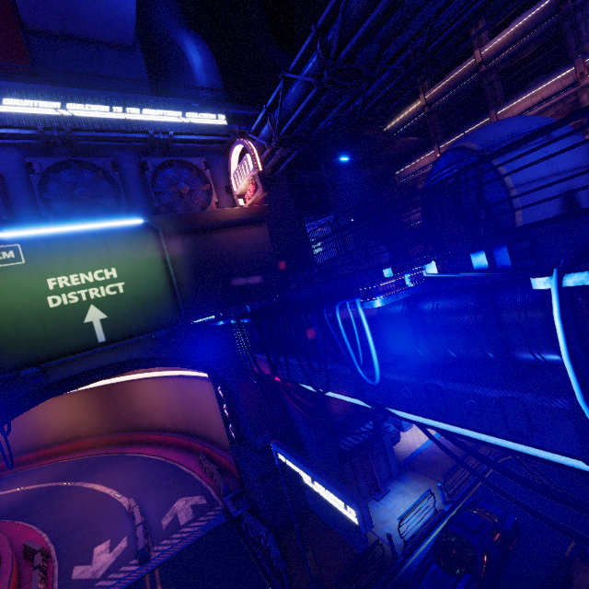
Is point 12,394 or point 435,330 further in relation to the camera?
point 12,394

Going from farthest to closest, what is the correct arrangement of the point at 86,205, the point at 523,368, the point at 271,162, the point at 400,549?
the point at 271,162
the point at 86,205
the point at 400,549
the point at 523,368

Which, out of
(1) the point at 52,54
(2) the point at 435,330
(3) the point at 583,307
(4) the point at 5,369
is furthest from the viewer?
(1) the point at 52,54

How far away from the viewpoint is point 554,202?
39.3 feet

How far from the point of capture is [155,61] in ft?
104

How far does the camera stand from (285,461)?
1127 centimetres

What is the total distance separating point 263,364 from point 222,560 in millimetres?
11427

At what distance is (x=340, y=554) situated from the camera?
14.3m

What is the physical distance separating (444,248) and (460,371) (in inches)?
109

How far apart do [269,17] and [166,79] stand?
53.6 feet

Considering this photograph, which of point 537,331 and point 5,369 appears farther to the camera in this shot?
point 5,369

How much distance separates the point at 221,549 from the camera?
1677cm

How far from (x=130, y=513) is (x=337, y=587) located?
718 inches

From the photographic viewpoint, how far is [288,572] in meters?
14.1

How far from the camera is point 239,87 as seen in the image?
120 feet

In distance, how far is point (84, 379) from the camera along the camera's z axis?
15461 millimetres

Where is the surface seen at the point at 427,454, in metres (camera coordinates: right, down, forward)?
(8.88, 10.67, 19.67)

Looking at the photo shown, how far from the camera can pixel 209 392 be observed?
25047mm

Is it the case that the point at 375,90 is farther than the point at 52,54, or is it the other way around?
the point at 52,54

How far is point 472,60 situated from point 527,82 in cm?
446

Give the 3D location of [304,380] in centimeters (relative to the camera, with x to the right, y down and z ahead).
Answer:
(37, 330, 1130)

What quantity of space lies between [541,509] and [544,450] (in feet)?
46.1

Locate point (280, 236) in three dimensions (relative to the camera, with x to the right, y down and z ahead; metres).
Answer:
(-1.11, -4.56, 22.97)
